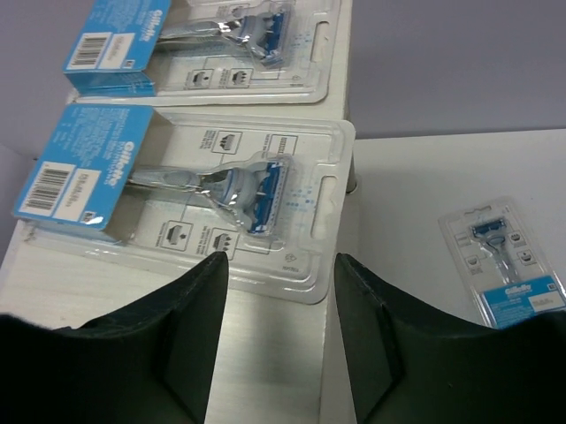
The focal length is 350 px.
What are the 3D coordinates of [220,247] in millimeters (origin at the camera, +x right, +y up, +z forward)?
(-32, -19, 184)

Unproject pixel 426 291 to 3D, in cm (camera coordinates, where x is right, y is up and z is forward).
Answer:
(19.9, -11.0, 47.3)

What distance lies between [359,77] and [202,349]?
1.432 ft

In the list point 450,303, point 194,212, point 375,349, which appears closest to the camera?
point 375,349

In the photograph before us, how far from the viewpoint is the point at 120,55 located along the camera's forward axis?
223mm

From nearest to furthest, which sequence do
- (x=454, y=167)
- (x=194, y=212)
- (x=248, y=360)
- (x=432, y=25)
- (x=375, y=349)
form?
(x=375, y=349), (x=248, y=360), (x=194, y=212), (x=432, y=25), (x=454, y=167)

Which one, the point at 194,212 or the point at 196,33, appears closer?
the point at 194,212

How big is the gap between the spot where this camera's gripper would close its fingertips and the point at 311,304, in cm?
3.4

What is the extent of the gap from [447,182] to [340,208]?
0.412 metres

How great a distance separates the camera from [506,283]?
44.1 cm

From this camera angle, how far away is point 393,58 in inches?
16.71

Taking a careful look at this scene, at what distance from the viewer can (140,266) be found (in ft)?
0.628

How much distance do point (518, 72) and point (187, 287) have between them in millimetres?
495

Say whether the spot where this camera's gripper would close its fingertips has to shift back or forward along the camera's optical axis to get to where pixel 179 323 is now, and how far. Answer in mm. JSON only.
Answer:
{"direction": "back", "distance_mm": 64}

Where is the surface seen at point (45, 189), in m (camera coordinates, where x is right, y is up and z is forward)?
(-0.136, 0.012, 0.198)

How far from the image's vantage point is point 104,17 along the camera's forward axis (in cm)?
24.4

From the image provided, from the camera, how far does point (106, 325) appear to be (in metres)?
0.071

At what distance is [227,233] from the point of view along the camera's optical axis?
18.5cm

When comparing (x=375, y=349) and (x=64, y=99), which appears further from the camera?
(x=64, y=99)

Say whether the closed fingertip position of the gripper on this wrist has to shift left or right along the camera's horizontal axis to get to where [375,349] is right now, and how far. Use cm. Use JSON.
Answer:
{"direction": "right", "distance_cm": 2.5}

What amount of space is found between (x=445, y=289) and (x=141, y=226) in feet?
1.370

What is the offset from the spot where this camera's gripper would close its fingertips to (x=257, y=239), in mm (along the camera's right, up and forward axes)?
(-9, 4, 31)

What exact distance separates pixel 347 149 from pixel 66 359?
165 mm

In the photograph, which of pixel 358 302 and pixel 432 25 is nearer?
pixel 358 302

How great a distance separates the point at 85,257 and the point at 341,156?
0.158 meters

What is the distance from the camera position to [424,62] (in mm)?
425

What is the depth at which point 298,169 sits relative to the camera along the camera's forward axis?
186 millimetres
